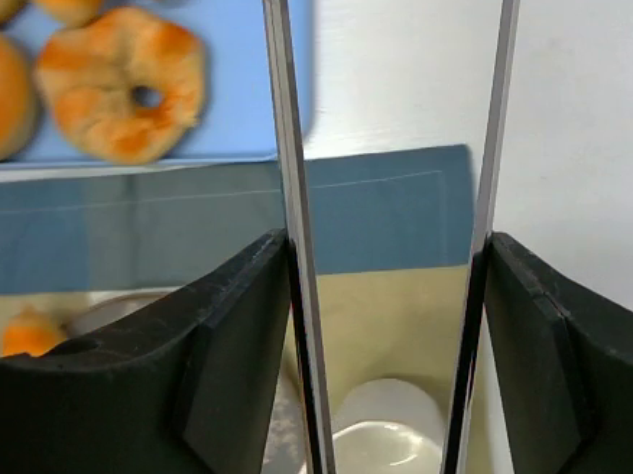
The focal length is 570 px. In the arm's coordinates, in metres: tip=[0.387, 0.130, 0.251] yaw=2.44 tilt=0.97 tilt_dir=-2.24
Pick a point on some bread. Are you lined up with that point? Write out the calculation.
Bread: at (33, 330)
Spot straight below the gripper: (410, 233)
Gap right in the image ≈ -0.238 m
Gap up in the image ≈ -0.060 m
Image right, in the arm's axes = (cos(yaw), sin(yaw)) = (cos(2.44), sin(2.44)) = (-0.764, 0.645)
Image up, in the arm's axes = (-sin(yaw), cos(yaw)) = (-0.645, -0.764)
Move = gap right × image right + gap up × image up = -0.238 × (-0.764, 0.645) + (-0.060) × (-0.645, -0.764) = (0.221, -0.108) m
Target = tip + move = (0.387, 0.130) + (0.221, -0.108) = (0.608, 0.022) m
Length of the move = √(0.221² + (-0.108)²) = 0.246 m
Lined up (within 0.02 m)? 0.246 ≥ 0.02, so no
